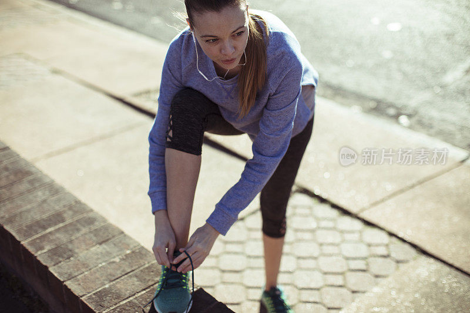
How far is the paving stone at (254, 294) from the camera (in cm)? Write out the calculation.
Endpoints: (246, 294), (261, 294)
True size: about 7.6 cm
Size in pixels = 261 - 246 = 15 px
Focal length: about 480 px
Distance from the camera = focal length * true size / size in pixels = 480 * 7.6 / 15 = 243.2 cm
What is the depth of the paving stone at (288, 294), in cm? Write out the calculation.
Endpoints: (282, 283), (292, 306)
True size: about 12.5 cm
Size in pixels = sqrt((292 - 282)^2 + (306 - 283)^2) = 25 px
Distance from the camera = focal length * true size / size in pixels = 480 * 12.5 / 25 = 240.0 cm
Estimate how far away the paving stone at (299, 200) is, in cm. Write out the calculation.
Endpoints: (288, 203), (314, 202)
True size: about 16.3 cm
Size in pixels = sqrt((314 - 288)^2 + (203 - 202)^2) = 26 px
Distance from the camera = focal length * true size / size in pixels = 480 * 16.3 / 26 = 300.9 cm
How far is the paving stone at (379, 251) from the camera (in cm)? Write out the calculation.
Endpoints: (369, 250), (388, 250)
True size: about 10.5 cm
Size in pixels = 388 - 369 = 19 px
Distance from the camera = focal length * true size / size in pixels = 480 * 10.5 / 19 = 265.3 cm
